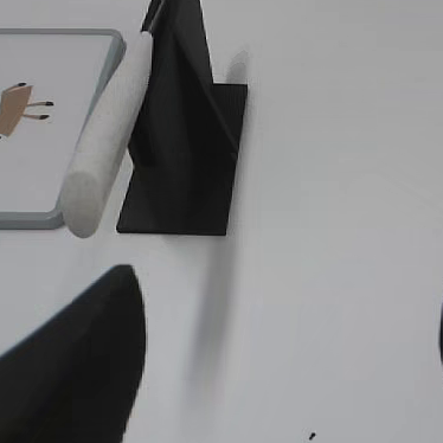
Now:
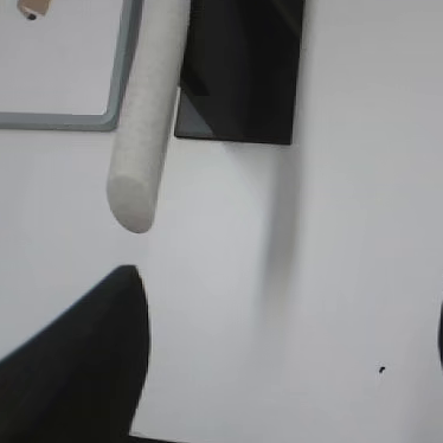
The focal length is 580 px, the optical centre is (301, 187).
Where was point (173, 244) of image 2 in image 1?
hidden
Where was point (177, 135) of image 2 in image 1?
[120, 231]
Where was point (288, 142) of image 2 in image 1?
[224, 233]
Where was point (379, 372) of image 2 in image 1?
[309, 439]
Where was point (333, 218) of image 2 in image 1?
[265, 297]
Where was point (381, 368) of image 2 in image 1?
[312, 435]
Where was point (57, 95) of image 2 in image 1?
[8, 196]
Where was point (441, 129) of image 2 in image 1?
[360, 222]
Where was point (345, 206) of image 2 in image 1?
[276, 286]
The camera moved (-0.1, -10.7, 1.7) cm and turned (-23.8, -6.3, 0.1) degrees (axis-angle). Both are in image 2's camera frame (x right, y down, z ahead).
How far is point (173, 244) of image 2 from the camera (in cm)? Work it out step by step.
Same point in image 1: hidden, so can't triangulate
Depth ≈ 36.6 cm
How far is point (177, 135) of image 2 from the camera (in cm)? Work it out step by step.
Same point in image 1: (120, 231)
Lens distortion: small
Corrected for the turn = (120, 231) rotated by (23.8, 6.3, -0.1) degrees = (181, -16)
Parallax in y = -16 - 135 = -151 px
Pixels from centre = -16 - 187 = -203 px
Depth = (focal length × move down - pixels from centre × move ahead) / parallax = (580 × (-10.7) - (-203) × 1.7) / (-151) = (-6206 - (-345.1)) / (-151) = -5860.9 / (-151) = 38.8 cm
